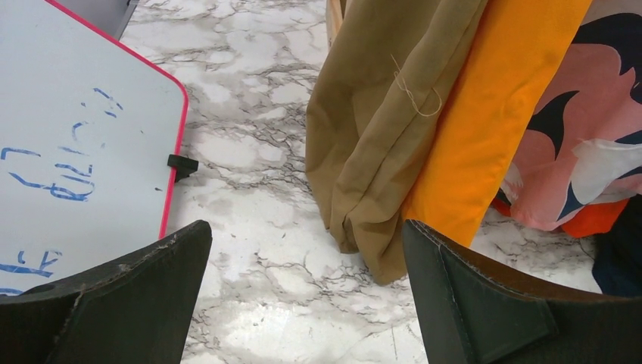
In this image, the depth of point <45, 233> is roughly 9.8 in.
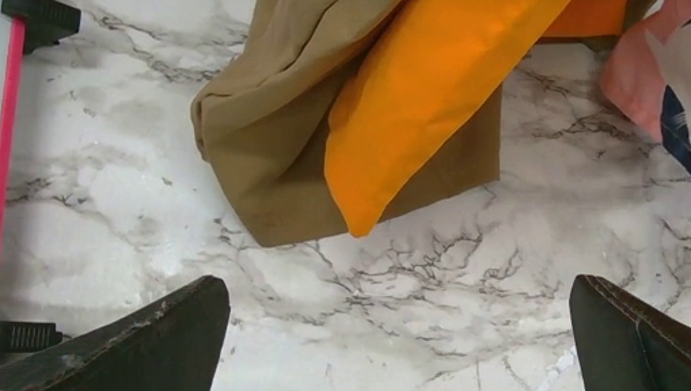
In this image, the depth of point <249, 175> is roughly 11.7 in.
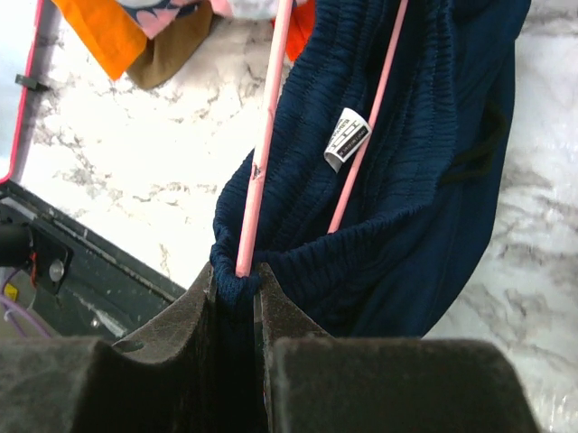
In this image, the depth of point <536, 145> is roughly 11.5 in.
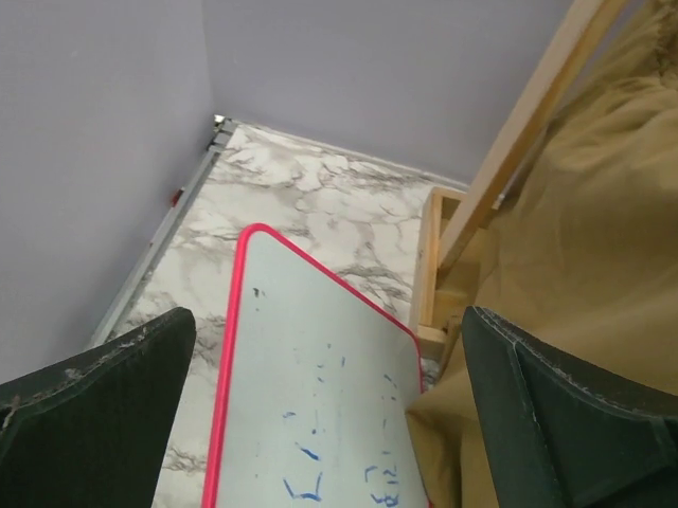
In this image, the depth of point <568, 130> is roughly 13.7 in.
